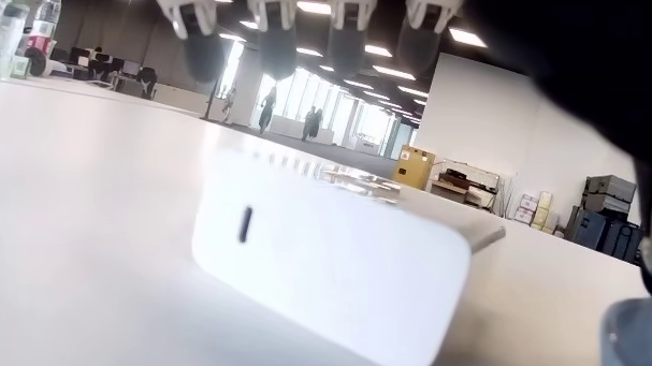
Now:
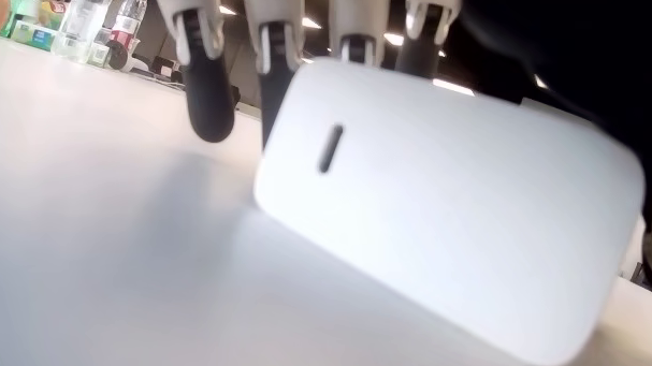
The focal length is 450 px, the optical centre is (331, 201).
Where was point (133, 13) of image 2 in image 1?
[49, 16]
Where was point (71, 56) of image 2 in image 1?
out of view
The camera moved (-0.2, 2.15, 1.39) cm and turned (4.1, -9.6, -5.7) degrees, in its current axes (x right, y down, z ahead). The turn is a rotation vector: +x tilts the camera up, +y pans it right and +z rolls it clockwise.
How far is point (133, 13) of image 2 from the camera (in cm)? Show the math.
In image 1: (49, 16)
Lens distortion: too large to triangulate
Depth by eye ~ 97.3 cm
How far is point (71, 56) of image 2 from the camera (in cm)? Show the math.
In image 1: out of view, so can't triangulate
Depth by eye ~ 52.2 cm
